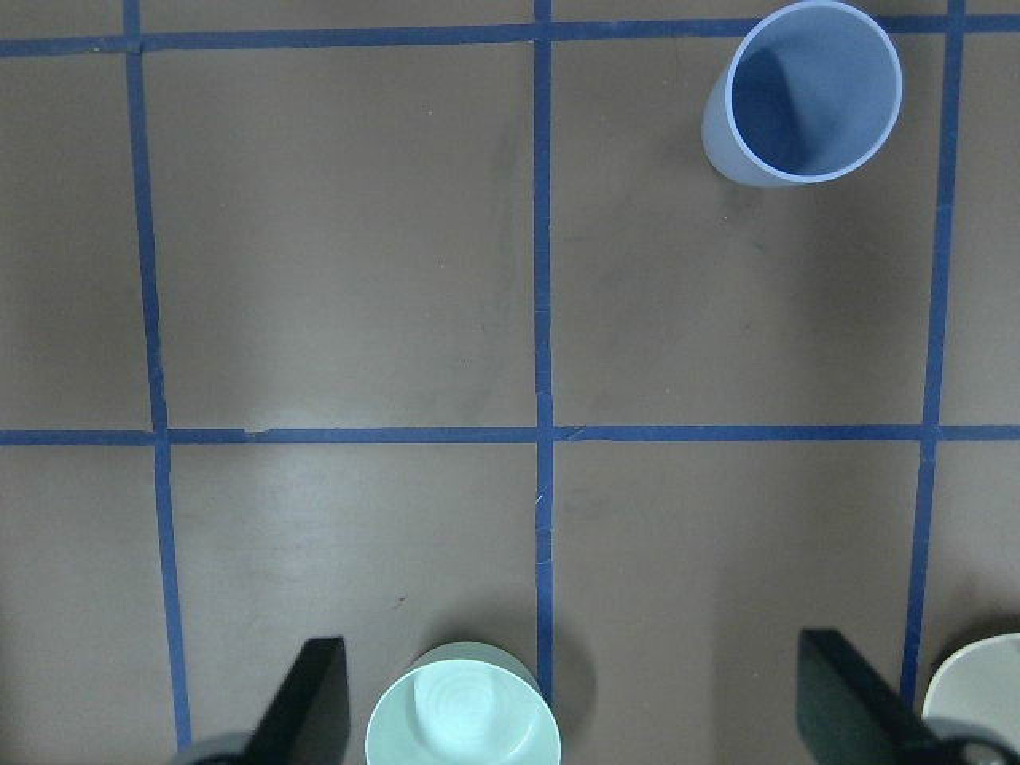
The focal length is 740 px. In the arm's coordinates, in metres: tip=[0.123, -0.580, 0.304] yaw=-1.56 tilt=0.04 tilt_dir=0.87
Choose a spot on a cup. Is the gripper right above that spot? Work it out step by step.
Cup: at (805, 99)
Going straight down, the gripper lands at: (550, 433)
Offset right in the image ≈ 0.145 m
Offset up in the image ≈ 0.190 m
Image right, in the arm's axes = (cos(yaw), sin(yaw)) = (cos(-1.56), sin(-1.56)) = (0.011, -1.000)
Image up, in the arm's axes = (-sin(yaw), cos(yaw)) = (1.000, 0.011)
Move = offset right · image right + offset up · image up = 0.145 · (0.011, -1.000) + 0.190 · (1.000, 0.011) = (0.192, -0.143) m
Goal = tip + move = (0.123, -0.580) + (0.192, -0.143) = (0.315, -0.723) m
Distance to move = √(0.192² + (-0.143)²) = 0.239 m
Lined up (within 0.02 m)? 0.239 ≥ 0.02, so no
